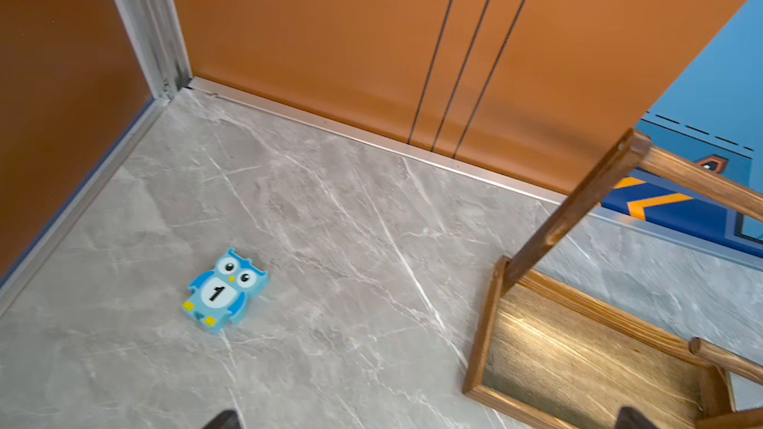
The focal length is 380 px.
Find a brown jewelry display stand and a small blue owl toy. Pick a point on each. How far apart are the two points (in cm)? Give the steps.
Brown jewelry display stand: at (564, 360), depth ≈ 44.1 cm
Small blue owl toy: at (221, 292), depth ≈ 36.4 cm
Offset across the image ≈ 36.7 cm
Depth offset = 44.1 - 36.4 = 7.7 cm
Straight-line distance = sqrt(offset across the image^2 + depth offset^2) = sqrt(36.7^2 + 7.7^2) = 37.5 cm
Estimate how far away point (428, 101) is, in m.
0.518
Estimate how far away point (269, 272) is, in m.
0.404
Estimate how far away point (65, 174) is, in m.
0.398
